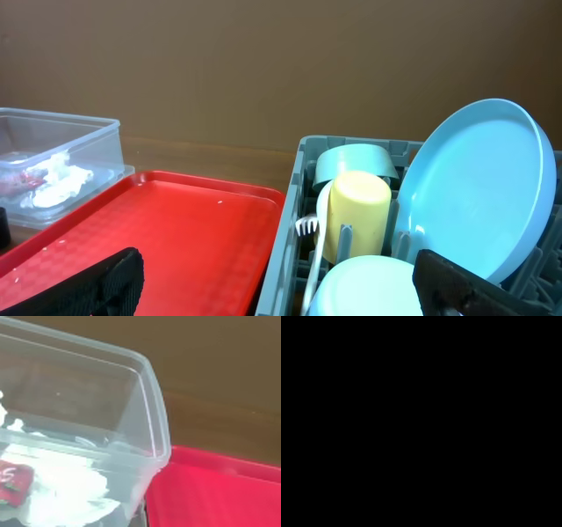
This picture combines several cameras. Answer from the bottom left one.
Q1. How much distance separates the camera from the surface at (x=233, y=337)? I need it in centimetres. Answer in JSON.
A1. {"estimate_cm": 62.7}

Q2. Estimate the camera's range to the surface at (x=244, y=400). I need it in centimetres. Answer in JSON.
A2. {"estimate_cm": 68.3}

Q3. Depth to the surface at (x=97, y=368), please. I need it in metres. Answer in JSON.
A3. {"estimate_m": 0.426}

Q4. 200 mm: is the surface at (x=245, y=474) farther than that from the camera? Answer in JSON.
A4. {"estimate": true}

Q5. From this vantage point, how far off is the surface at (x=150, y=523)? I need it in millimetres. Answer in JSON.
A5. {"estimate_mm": 369}

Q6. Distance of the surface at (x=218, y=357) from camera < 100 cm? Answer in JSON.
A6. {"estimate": true}

